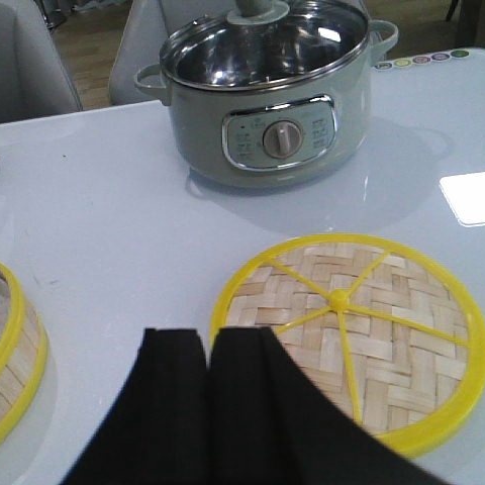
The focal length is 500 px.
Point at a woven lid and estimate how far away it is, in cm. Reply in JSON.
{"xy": [380, 325], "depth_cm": 38.6}
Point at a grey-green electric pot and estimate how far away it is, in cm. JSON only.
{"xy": [263, 83], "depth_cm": 48.4}
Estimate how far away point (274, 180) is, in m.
0.555
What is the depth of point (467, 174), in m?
0.553
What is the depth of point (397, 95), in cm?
69.6
